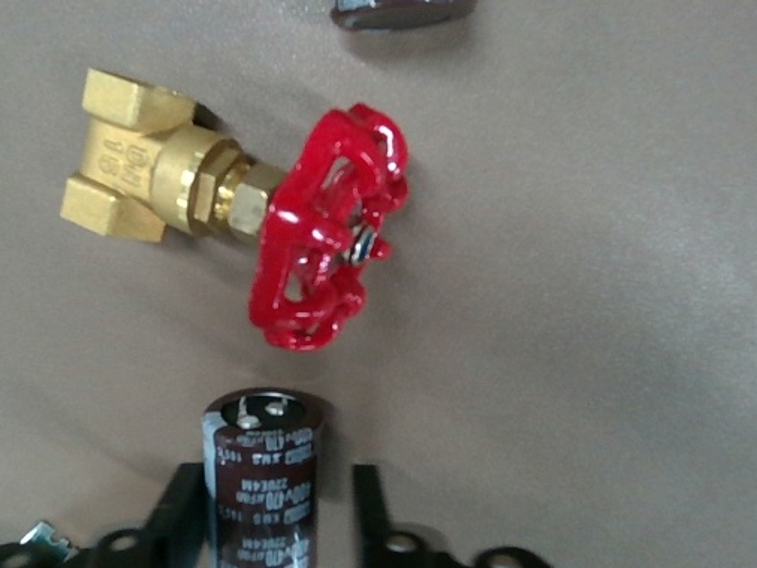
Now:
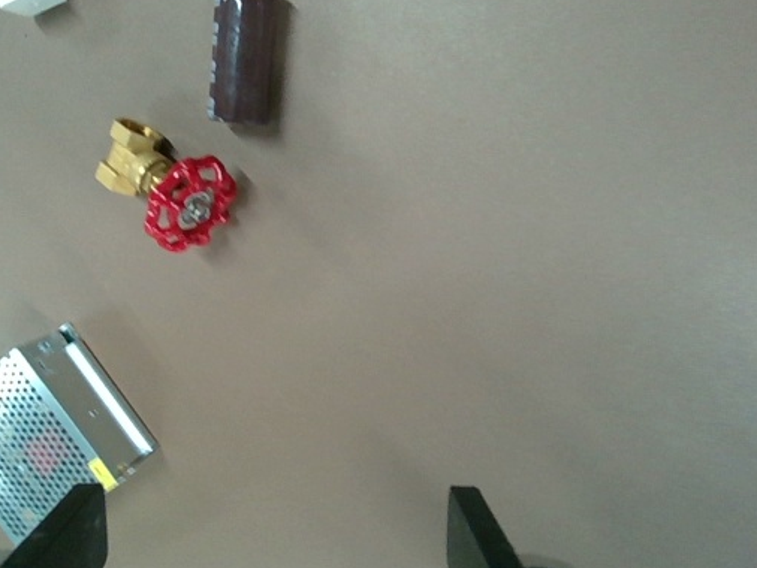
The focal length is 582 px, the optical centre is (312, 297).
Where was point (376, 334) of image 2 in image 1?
[719, 410]
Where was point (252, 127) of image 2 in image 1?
[402, 38]
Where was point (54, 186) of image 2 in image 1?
out of view
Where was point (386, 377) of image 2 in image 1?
[745, 486]
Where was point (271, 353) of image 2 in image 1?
[494, 492]
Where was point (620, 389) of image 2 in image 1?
out of view
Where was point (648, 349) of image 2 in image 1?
out of view
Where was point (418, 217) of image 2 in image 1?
out of view
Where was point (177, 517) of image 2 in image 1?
out of view
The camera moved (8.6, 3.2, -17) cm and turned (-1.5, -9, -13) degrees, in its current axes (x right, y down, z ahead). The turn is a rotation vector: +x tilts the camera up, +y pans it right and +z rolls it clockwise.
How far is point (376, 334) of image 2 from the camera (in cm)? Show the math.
Same point in image 1: (719, 410)
Lens distortion: small
Corrected for the turn = (719, 410) rotated by (1.5, 9, 13) degrees = (827, 519)
Disparity in x = 827 - 376 = 451 px
Pixels from centre = 827 - 312 = 515 px
Depth = (focal length * move right - pixels from centre * move ahead) / disparity = (582 * 8.6 - 515 * (-17)) / 451 = (5005.2 - (-8755)) / 451 = 13760.2 / 451 = 30.5 cm
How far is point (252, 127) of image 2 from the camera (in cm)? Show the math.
Same point in image 1: (402, 38)
Lens distortion: small
Corrected for the turn = (402, 38) rotated by (1.5, 9, 13) degrees = (562, 46)
Disparity in x = 562 - 252 = 310 px
Pixels from centre = 562 - 312 = 250 px
Depth = (focal length * move right - pixels from centre * move ahead) / disparity = (582 * 8.6 - 250 * (-17)) / 310 = (5005.2 - (-4250)) / 310 = 9255.2 / 310 = 29.9 cm
